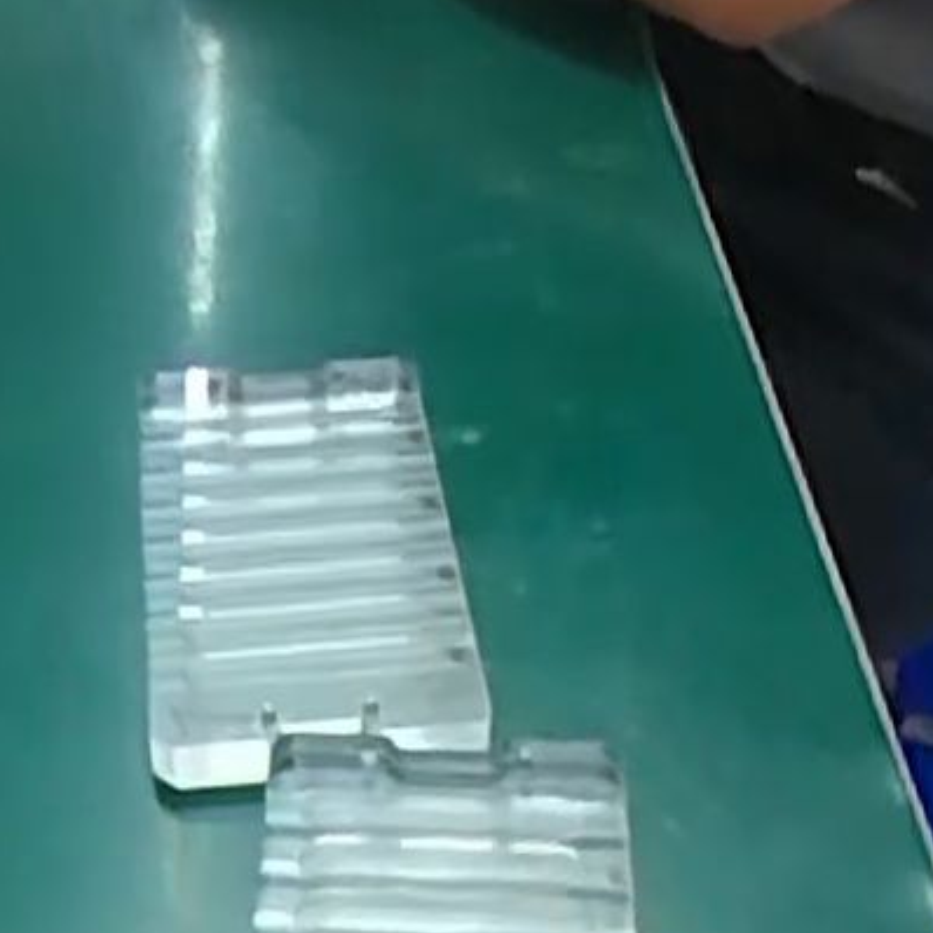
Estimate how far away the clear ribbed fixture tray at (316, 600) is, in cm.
39.8
